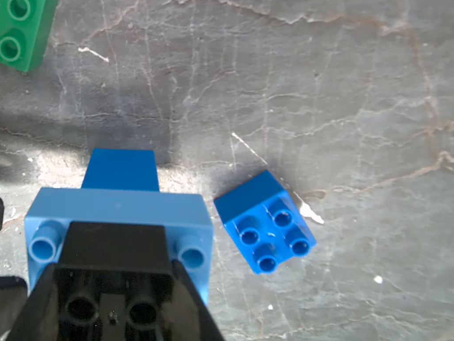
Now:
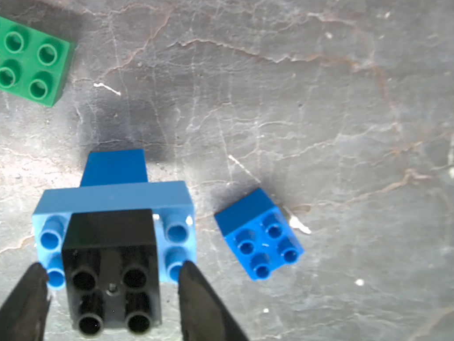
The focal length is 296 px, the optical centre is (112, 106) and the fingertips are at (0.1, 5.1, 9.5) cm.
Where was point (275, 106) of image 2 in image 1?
[287, 75]
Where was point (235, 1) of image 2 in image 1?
out of view
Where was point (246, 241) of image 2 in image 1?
[249, 229]
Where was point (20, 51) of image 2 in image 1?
out of view
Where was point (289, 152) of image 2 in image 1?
[302, 130]
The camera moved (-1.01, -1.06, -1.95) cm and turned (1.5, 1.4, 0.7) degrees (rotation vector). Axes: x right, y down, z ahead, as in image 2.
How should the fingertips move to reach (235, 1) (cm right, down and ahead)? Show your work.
Same point in image 1: out of view, so can't triangulate
Depth ≈ 14.9 cm
Right of the camera ≈ 6.2 cm
Down from the camera ≈ -4.9 cm
From the fingertips = (right, down, depth) - fingertips = (6.2, -4.9, 14.9) - (0.1, 5.1, 9.5) = (6.1, -10.0, 5.4) cm
Between the fingers? no
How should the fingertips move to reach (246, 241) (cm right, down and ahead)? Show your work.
Same point in image 1: (249, 229)
Lens distortion: small
Without the rotation = (249, 229) rotated by (-1.5, -1.4, -0.7) degrees = (243, 235)
Disparity in y = 235 - 241 = -6 px, too small to triangulate
Depth ≈ 15.3 cm
Right of the camera ≈ 6.9 cm
Down from the camera ≈ 6.5 cm
From the fingertips = (right, down, depth) - fingertips = (6.9, 6.5, 15.3) - (0.1, 5.1, 9.5) = (6.8, 1.4, 5.8) cm
Between the fingers? no
